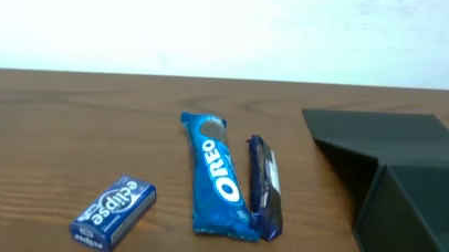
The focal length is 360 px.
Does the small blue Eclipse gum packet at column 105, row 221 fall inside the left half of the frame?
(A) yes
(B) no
(A)
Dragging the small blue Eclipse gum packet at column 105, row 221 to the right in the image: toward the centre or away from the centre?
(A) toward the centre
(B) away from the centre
(A)
